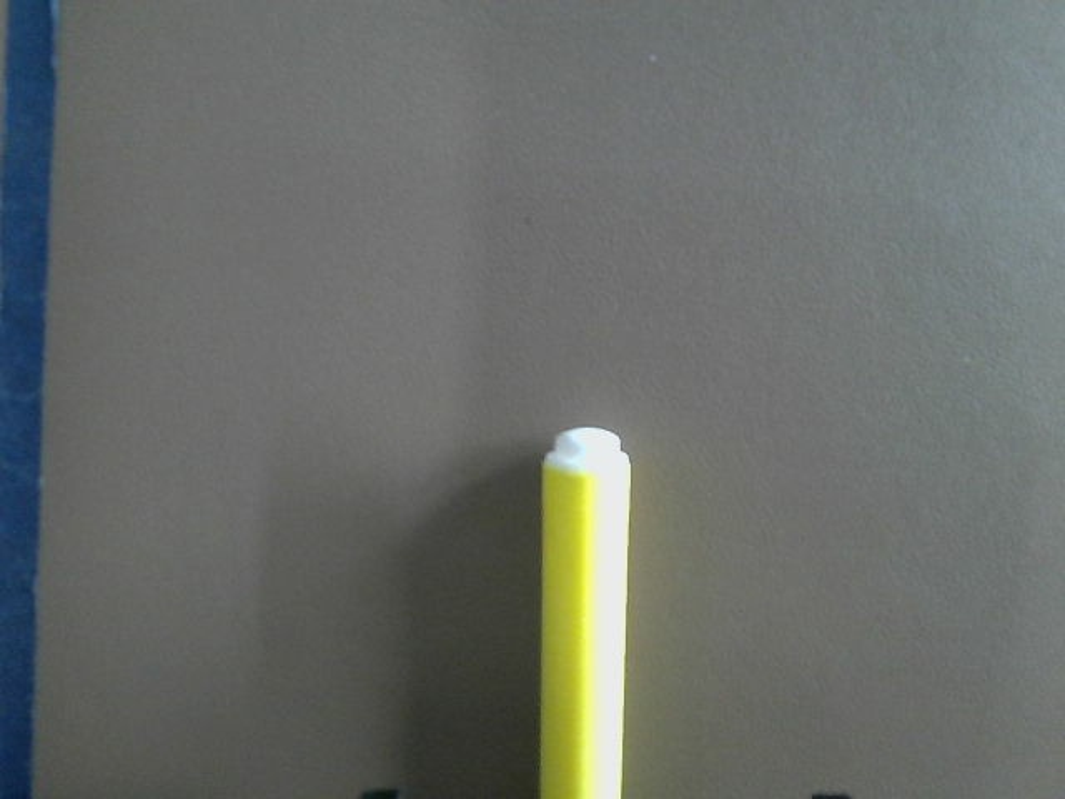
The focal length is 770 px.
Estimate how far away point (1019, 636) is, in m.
0.153
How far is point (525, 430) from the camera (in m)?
0.150
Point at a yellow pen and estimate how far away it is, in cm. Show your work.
Location: (586, 466)
Edges: (543, 613), (624, 613)
Size in pixels = 624 - 543 = 81 px
Physical size: about 1.5 cm
Distance = focal length * physical size / size in pixels = 770 * 1.5 / 81 = 14.3 cm
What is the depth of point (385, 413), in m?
0.149
